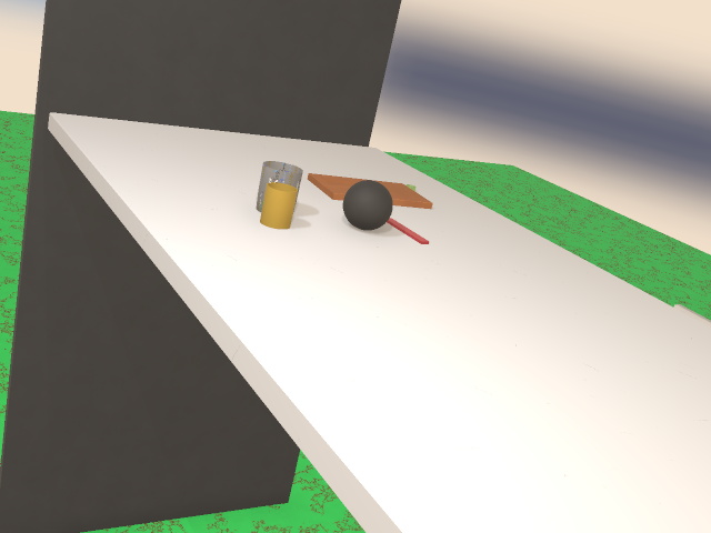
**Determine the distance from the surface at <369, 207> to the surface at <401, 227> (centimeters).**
around 10 cm

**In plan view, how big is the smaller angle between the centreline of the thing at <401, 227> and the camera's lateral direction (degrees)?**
around 59 deg

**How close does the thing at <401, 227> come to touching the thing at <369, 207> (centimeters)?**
around 3 cm

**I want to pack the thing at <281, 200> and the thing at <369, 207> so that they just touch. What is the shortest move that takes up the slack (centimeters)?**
around 8 cm

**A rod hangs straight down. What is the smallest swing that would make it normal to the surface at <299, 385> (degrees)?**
around 0 deg

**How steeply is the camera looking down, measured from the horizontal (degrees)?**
around 18 deg

